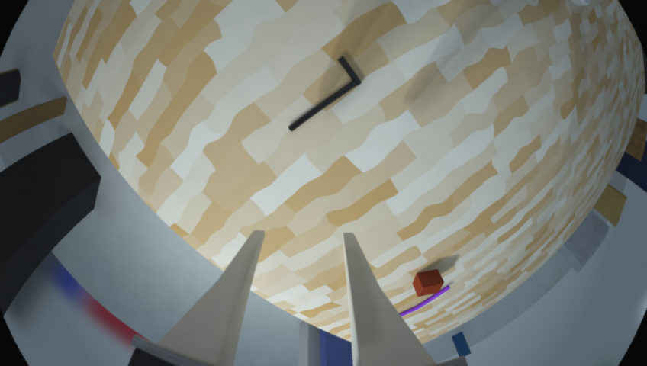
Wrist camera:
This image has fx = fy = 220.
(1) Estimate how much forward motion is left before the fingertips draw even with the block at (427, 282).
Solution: That'd be 40 millimetres.
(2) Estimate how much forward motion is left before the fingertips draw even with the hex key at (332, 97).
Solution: That'd be 51 millimetres.
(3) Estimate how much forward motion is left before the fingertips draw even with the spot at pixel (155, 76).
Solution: That'd be 52 millimetres.
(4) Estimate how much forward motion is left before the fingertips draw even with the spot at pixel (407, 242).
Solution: That'd be 58 millimetres.
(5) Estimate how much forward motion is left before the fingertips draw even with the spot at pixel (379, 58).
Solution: That'd be 56 millimetres.
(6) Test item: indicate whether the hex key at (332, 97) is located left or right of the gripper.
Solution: Right!
